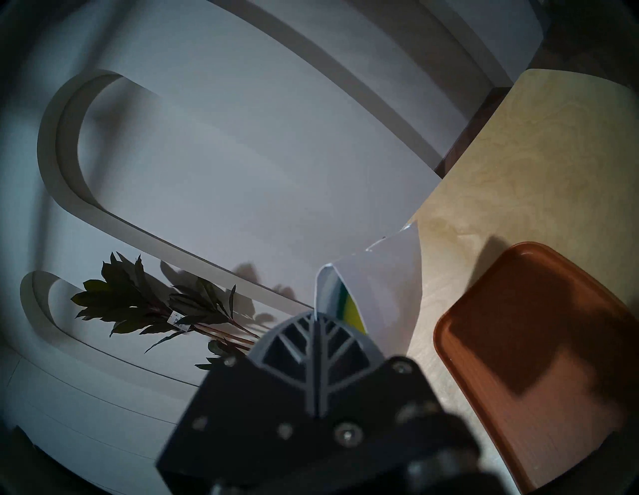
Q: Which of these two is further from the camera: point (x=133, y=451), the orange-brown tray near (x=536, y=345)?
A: Point (x=133, y=451) is the farther one.
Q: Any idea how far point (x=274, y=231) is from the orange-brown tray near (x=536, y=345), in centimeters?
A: Straight line: 148.7 cm.
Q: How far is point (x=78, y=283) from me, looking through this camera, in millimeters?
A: I'd say 1289 mm.
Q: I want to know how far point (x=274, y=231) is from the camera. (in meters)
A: Maybe 1.587 m.
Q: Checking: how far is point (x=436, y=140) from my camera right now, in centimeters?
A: 150.8 cm.
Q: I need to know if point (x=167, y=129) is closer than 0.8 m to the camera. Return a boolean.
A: False
